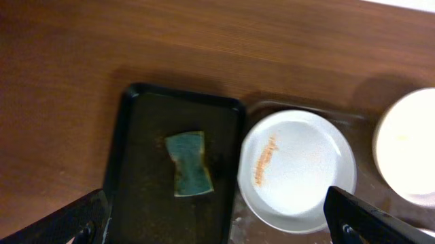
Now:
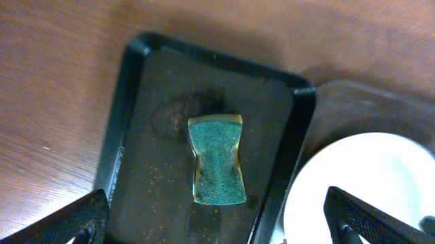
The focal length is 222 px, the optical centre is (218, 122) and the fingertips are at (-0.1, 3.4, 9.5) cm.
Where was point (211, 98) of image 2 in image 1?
[181, 122]
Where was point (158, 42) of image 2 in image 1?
[143, 88]
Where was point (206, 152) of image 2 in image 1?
[180, 158]
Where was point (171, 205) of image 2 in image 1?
[159, 204]
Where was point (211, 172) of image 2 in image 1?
[184, 171]
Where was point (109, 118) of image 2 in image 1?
[111, 143]
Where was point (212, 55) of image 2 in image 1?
[179, 93]
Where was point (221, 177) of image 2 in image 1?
[191, 174]
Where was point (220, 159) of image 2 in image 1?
[190, 160]
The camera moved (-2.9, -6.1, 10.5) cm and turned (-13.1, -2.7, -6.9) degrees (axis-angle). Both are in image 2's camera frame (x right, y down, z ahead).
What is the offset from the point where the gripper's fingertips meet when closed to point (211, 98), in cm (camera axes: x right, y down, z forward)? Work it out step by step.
Same point in image 1: (181, 122)
Lens distortion: small
Corrected for the turn = (181, 122) rotated by (13.1, 2.7, 6.9) degrees = (194, 67)
Disparity in y = 67 - 98 = -31 px
Pixels from centre = 67 - 122 = -55 px
Depth = (focal length × move down - pixels from centre × move ahead) / disparity = (222 × (-6.1) - (-55) × 10.5) / (-31) = (-1354.2 - (-577.5)) / (-31) = -776.7 / (-31) = 25.1 cm
Right of the camera = (x - centre x) × depth / focal length = (211 - 218) × 25.1 / 222 = -0.8 cm
Down from the camera = (y - centre y) × depth / focal length = (98 - 122) × 25.1 / 222 = -2.7 cm
Offset = (right, down, depth) - fingertips = (-0.8, -2.7, 25.1) - (-0.1, 3.4, 9.5) = (-0.7, -6.1, 15.6) cm
Between the fingers? no
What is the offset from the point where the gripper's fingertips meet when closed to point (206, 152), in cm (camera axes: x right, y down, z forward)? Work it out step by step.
Same point in image 1: (180, 158)
Lens distortion: small
Corrected for the turn = (180, 158) rotated by (13.1, 2.7, 6.9) degrees = (190, 103)
Disparity in y = 103 - 152 = -49 px
Pixels from centre = 103 - 122 = -19 px
Depth = (focal length × move down - pixels from centre × move ahead) / disparity = (222 × (-6.1) - (-19) × 10.5) / (-49) = (-1354.2 - (-199.5)) / (-49) = -1154.7 / (-49) = 23.6 cm
Right of the camera = (x - centre x) × depth / focal length = (206 - 218) × 23.6 / 222 = -1.3 cm
Down from the camera = (y - centre y) × depth / focal length = (152 - 122) × 23.6 / 222 = 3.2 cm
Offset = (right, down, depth) - fingertips = (-1.3, 3.2, 23.6) - (-0.1, 3.4, 9.5) = (-1.2, -0.2, 14.1) cm
Between the fingers? no
